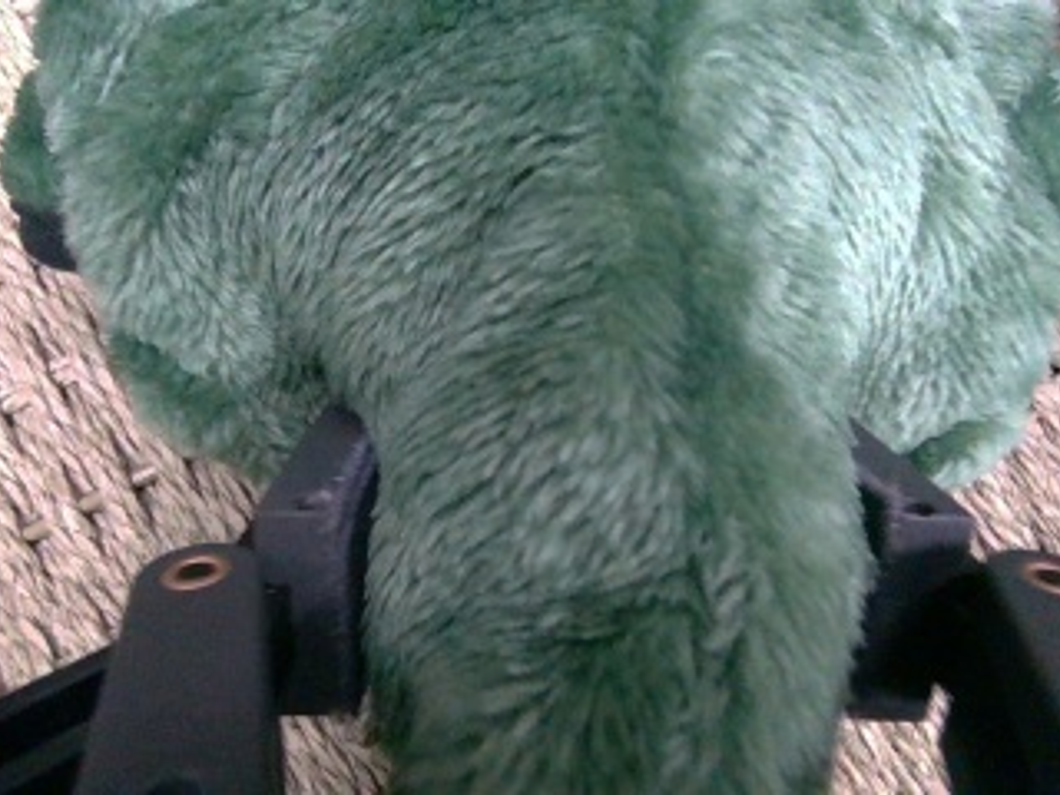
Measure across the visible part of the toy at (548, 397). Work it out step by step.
Real size ~ 11.6 cm
Edges: (137, 397), (1028, 397)
Size in the image = 1028 - 137 = 891 px
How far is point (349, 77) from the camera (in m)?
0.079
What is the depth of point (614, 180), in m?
0.072
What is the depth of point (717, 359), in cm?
6.9
